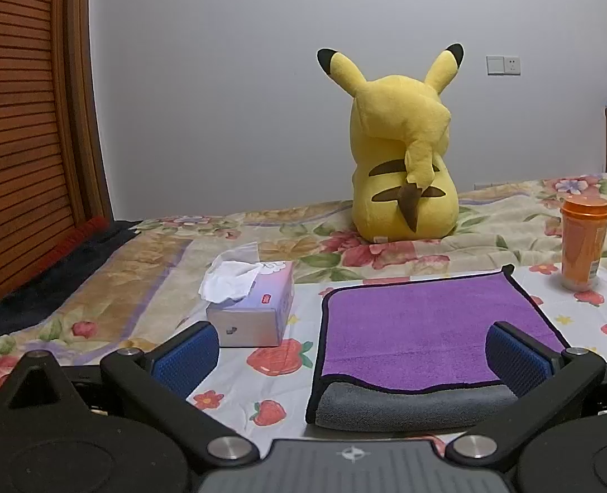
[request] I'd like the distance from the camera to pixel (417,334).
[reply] Around 486 millimeters.
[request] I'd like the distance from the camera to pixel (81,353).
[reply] Around 512 millimeters.
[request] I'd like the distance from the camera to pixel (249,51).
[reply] Around 1692 millimeters.
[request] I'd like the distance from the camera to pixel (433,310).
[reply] Around 535 millimeters.
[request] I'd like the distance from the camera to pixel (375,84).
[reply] Around 783 millimeters.
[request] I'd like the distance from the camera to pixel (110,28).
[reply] Around 1682 millimeters.
